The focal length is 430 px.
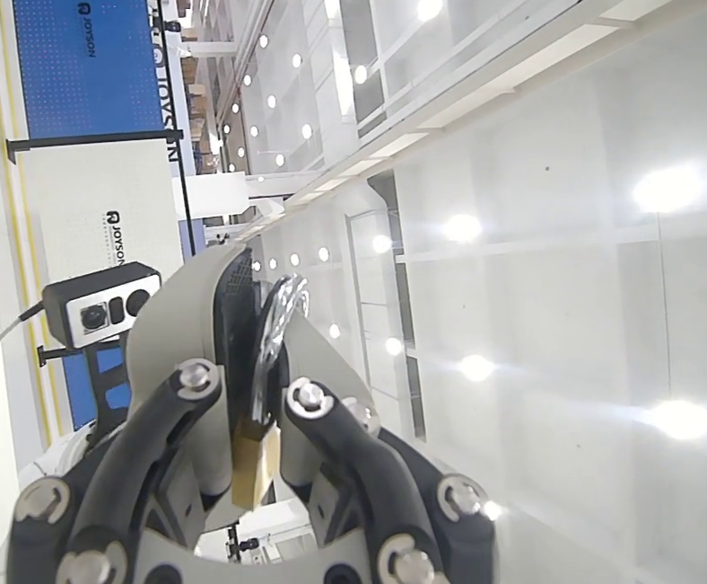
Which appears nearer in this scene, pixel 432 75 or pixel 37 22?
pixel 37 22

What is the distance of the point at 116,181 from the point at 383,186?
5.357 meters

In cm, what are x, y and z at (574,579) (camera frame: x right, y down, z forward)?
(311.3, 404.4, 650.4)

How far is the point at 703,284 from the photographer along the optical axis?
14.873ft

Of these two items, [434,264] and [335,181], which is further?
[335,181]

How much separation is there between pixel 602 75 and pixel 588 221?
4.956ft

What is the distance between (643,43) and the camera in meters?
4.435

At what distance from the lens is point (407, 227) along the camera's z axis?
730.7 cm

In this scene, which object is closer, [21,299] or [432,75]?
[21,299]

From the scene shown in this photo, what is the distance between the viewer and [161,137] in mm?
2857

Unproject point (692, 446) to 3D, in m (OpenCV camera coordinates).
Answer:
(3.503, 1.609, 4.970)

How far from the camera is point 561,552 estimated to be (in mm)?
6596

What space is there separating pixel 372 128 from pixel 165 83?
476.4 centimetres

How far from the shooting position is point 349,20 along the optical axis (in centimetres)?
690.0

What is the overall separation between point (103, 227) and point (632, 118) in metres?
5.046

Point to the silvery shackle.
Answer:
(281, 313)

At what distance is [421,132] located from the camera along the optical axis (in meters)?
6.151

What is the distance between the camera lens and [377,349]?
8.614 meters
